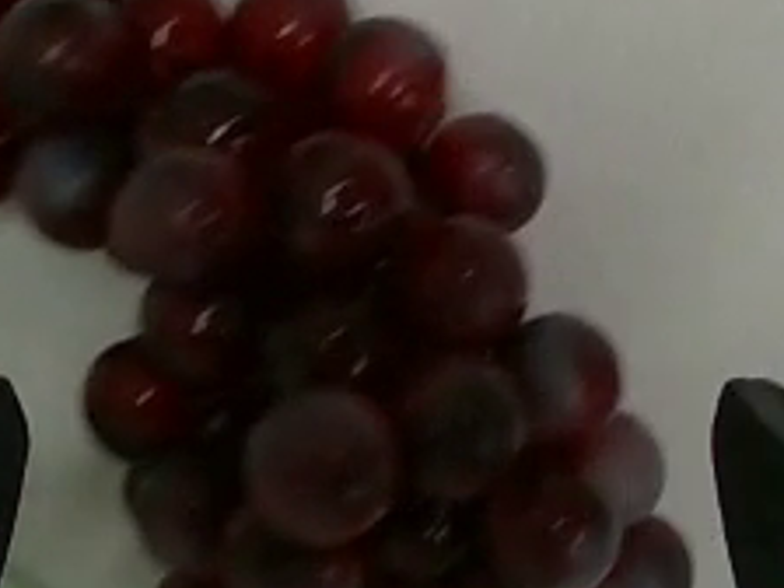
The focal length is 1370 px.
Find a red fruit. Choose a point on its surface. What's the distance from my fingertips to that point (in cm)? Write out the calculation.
Where the fingertips would meet: at (360, 413), depth ≈ 14.9 cm
Red fruit: at (481, 169), depth ≈ 20.2 cm
Ahead = object depth − fingertip depth = 20.2 − 14.9 = 5.3 cm
Right of the fingertips ≈ 1.6 cm
Down from the fingertips ≈ -3.0 cm
Total distance = √(ahead² + right² + down²) = √(5.3² + 1.6² + (-3.0)²) = 6.3 cm
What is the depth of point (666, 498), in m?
0.252
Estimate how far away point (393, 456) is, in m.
0.183
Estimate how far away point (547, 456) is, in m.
0.190
